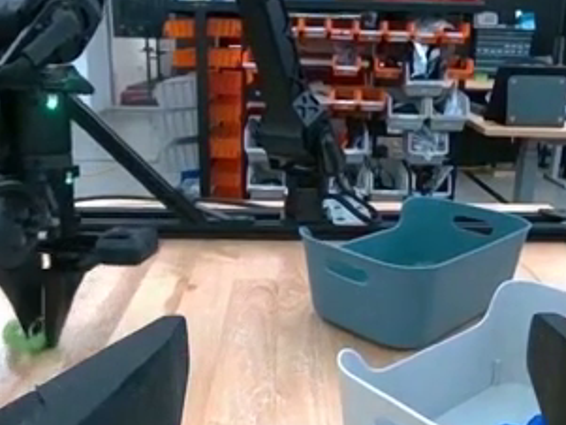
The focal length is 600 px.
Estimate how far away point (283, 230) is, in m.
0.758
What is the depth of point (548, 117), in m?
2.268
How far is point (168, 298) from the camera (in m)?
0.586
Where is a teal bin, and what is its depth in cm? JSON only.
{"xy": [403, 281], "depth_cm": 46.4}
